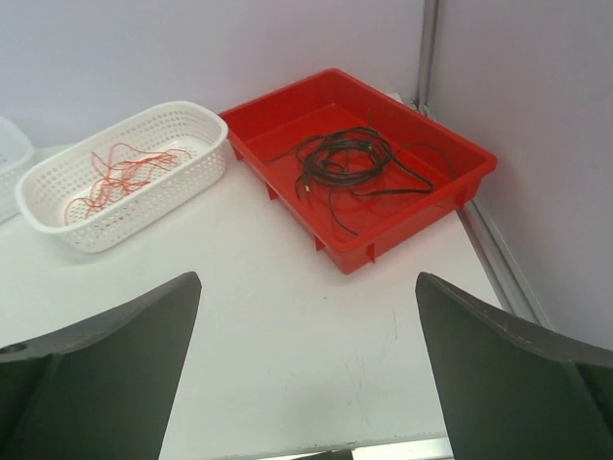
Camera distance of the surface at [106, 23]? Report lengths in millimeters. Looks like 731 millimeters.
Camera distance of the surface at [368, 152]? Report lengths in millimeters. Looks like 715 millimeters.
Camera distance of the surface at [233, 44]? Report lengths in millimeters. Looks like 782 millimeters.
Camera distance of the surface at [140, 77]? Report lengths in millimeters. Looks like 810 millimeters.
Camera distance of the surface at [366, 268]? Report lengths in millimeters. Looks like 545 millimeters.
Camera distance of the surface at [575, 178]? Report lengths in millimeters. Looks like 425 millimeters.
